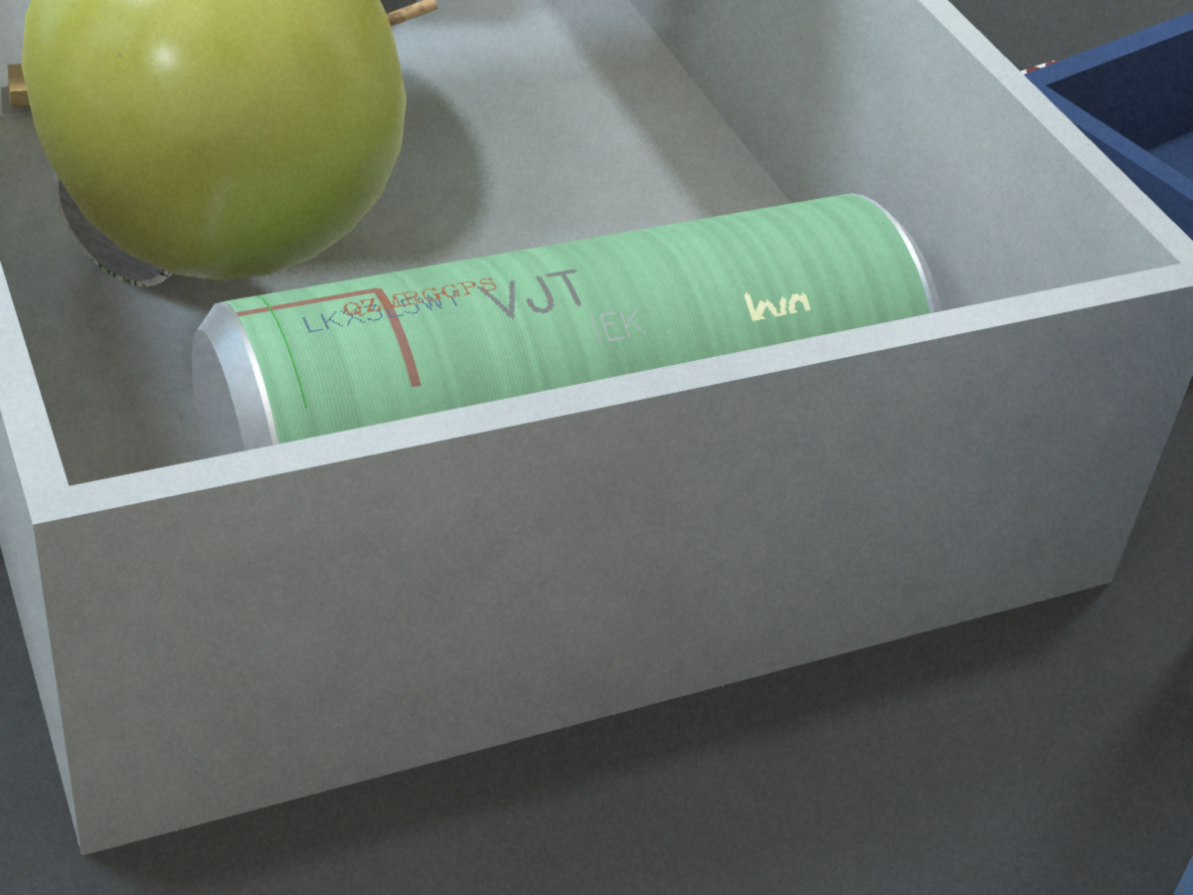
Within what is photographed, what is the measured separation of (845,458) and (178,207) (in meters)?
0.12

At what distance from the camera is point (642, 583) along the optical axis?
0.32 metres

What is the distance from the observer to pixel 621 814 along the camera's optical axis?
32.6 cm

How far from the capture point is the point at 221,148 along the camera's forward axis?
1.090 feet

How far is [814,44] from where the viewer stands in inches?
17.06

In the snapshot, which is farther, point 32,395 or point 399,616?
point 399,616

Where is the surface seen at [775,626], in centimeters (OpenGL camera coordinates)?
(3.2, -3.2, -34.3)

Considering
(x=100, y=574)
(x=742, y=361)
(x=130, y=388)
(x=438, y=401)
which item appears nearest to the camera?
(x=100, y=574)

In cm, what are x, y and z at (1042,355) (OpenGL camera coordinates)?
(7.4, 1.5, -32.2)

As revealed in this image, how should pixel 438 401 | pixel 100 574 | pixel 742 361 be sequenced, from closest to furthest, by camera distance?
pixel 100 574 → pixel 742 361 → pixel 438 401

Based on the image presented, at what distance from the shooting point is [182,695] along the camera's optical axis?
294 mm

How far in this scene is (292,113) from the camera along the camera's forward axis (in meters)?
0.33

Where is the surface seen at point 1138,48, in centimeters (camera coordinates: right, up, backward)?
(12.9, 9.5, -46.0)

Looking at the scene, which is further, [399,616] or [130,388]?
[130,388]

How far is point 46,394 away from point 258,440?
89mm

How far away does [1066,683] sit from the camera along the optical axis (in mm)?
357

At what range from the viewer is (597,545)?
0.31m

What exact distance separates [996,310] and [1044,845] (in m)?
0.09

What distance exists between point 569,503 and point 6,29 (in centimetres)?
26.1

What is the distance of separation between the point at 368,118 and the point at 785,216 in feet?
0.26

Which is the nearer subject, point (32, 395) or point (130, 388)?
point (32, 395)

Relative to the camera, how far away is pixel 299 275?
421mm

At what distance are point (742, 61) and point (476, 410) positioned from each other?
21.0 cm
